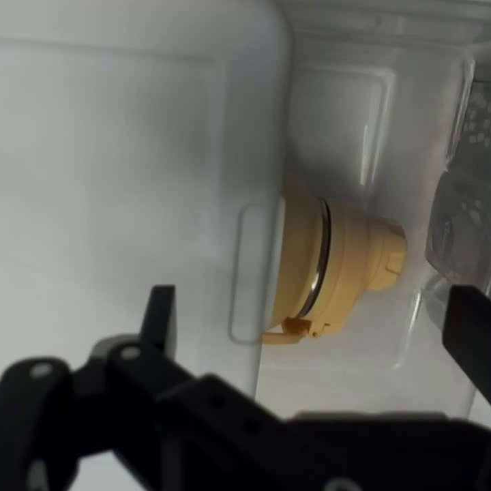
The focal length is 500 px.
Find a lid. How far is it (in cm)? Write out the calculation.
Location: (343, 266)
Edge pixels: (329, 334), (348, 206)
Size in the image = sqrt((348 - 329)**2 + (334 - 206)**2) = 129 px
Real size ~ 7.0 cm
Depth = focal length * real size / size in the image = 500 * 7.0 / 129 = 27.1 cm
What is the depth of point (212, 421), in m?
0.086
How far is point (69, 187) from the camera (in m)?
0.179
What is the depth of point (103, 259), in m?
0.188
